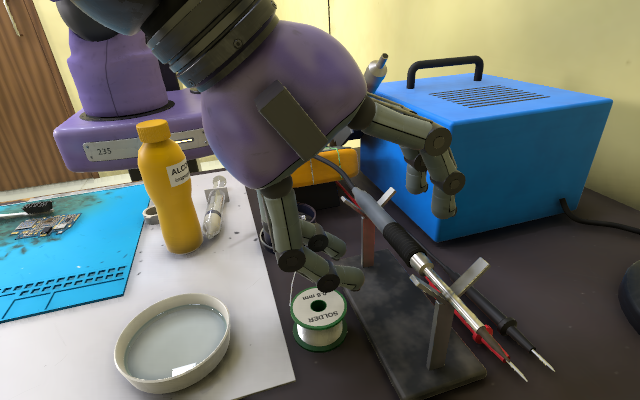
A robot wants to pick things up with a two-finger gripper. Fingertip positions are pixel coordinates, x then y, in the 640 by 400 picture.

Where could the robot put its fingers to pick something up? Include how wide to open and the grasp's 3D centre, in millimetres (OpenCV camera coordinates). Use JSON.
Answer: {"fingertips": [[115, 377], [235, 320]], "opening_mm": 90, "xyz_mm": [-108, 113, 269]}

